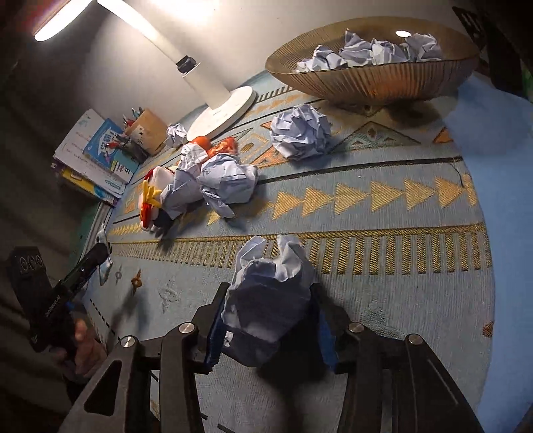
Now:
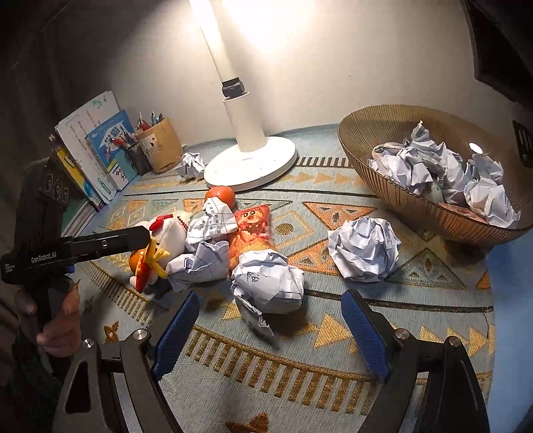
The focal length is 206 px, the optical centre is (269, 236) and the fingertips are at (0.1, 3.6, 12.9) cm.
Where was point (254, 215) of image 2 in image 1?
[220, 144]
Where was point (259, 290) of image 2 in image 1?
[213, 179]
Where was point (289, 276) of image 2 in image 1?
[235, 165]
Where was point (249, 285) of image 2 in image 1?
[208, 179]
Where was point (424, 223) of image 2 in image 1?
[356, 99]
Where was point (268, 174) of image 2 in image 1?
[232, 115]
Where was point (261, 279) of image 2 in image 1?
[211, 171]
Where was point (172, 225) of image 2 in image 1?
[159, 170]
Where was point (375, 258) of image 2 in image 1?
[304, 134]
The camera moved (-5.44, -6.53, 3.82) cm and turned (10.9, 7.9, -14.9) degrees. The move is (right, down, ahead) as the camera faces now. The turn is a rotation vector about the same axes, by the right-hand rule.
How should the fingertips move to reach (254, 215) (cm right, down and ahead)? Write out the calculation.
In image 1: (220, 144)
Lens distortion: too large to triangulate
Depth ≈ 21.3 cm
Right of the camera = (x − centre x) × depth ÷ focal length = (254 − 269) × 21.3 ÷ 206 = -1.6 cm
Down from the camera = (y − centre y) × depth ÷ focal length = (215 − 236) × 21.3 ÷ 206 = -2.2 cm
From the fingertips = (right, down, depth) − fingertips = (-1.6, -2.2, 21.3) − (0.1, 3.6, 12.9) = (-1.7, -5.8, 8.4) cm
Between the fingers? no
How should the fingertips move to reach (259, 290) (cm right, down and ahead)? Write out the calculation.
In image 1: (213, 179)
Lens distortion: small
Without the rotation = (213, 179) rotated by (-10.9, -7.9, 14.9) degrees = (196, 202)
Disparity in y = 202 − 290 = -88 px
Pixels from centre = 202 − 236 = -34 px
Depth = (focal length × move down − pixels from centre × move ahead) ÷ disparity = (206 × (-6.53) − (-34) × 3.82) ÷ (-88) = (-1345.18 − (-129.88)) ÷ (-88) = -1215.3 ÷ (-88) = 13.8 cm
Right of the camera = (x − centre x) × depth ÷ focal length = (259 − 269) × 13.8 ÷ 206 = -0.7 cm
Down from the camera = (y − centre y) × depth ÷ focal length = (290 − 236) × 13.8 ÷ 206 = 3.6 cm
From the fingertips = (right, down, depth) − fingertips = (-0.7, 3.6, 13.8) − (0.1, 3.6, 12.9) = (-0.8, 0.0, 0.9) cm
Between the fingers? maybe
